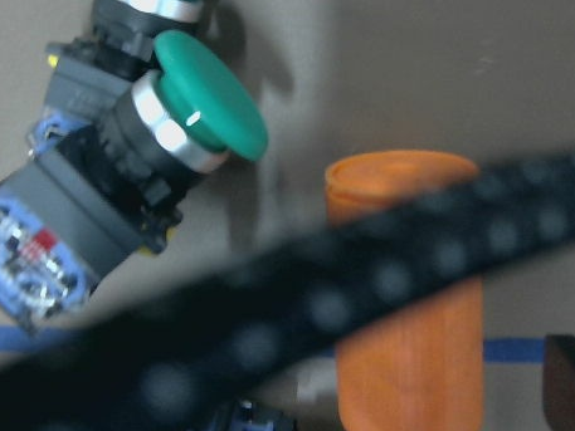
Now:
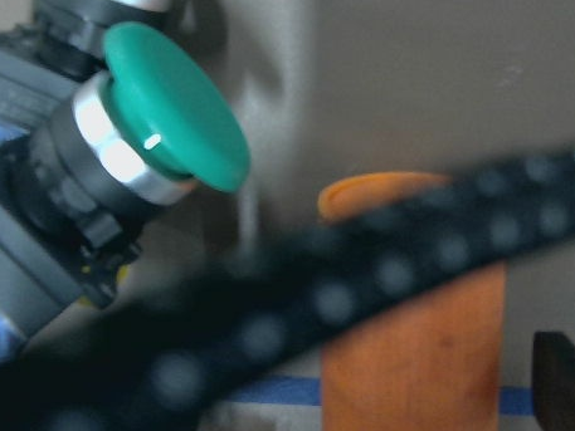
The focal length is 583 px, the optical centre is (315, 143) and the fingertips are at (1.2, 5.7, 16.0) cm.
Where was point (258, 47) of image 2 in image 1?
[272, 49]
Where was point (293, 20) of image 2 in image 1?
[300, 26]
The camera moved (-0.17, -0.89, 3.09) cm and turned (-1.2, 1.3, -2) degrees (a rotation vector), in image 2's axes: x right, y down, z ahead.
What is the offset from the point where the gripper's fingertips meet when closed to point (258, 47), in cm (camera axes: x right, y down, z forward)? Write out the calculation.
In image 1: (272, 49)
Lens distortion: small
With the camera's turn undone = (272, 49) rotated by (1.2, -1.3, 2) degrees = (262, 35)
Parallax in y = 35 - 47 = -12 px
Pixels from centre = 35 - 143 = -108 px
Depth = (focal length · move down - pixels from centre · move ahead) / parallax = (583 · (-0.89) - (-108) · 3.09) / (-12) = (-518.87 - (-333.72)) / (-12) = -185.15 / (-12) = 15.4 cm
Right of the camera = (x - centre x) · depth / focal length = (258 - 315) · 15.4 / 583 = -1.5 cm
Down from the camera = (y - centre y) · depth / focal length = (47 - 143) · 15.4 / 583 = -2.5 cm
From the fingertips = (right, down, depth) - fingertips = (-1.5, -2.5, 15.4) - (1.2, 5.7, 16.0) = (-2.7, -8.2, -0.6) cm
Would closing now pinch that exact spot? no
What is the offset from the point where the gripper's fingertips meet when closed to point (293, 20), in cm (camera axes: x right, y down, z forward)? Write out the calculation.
In image 1: (300, 26)
Lens distortion: small
With the camera's turn undone = (300, 26) rotated by (1.2, -1.3, 2) degrees = (291, 12)
Parallax in y = 12 - 20 = -8 px, too small to triangulate
Depth ≈ 15.5 cm
Right of the camera = (x - centre x) · depth / focal length = (293 - 315) · 15.5 / 583 = -0.6 cm
Down from the camera = (y - centre y) · depth / focal length = (20 - 143) · 15.5 / 583 = -3.3 cm
From the fingertips = (right, down, depth) - fingertips = (-0.6, -3.3, 15.5) - (1.2, 5.7, 16.0) = (-1.8, -9.0, -0.5) cm
Would closing now pinch that exact spot? no
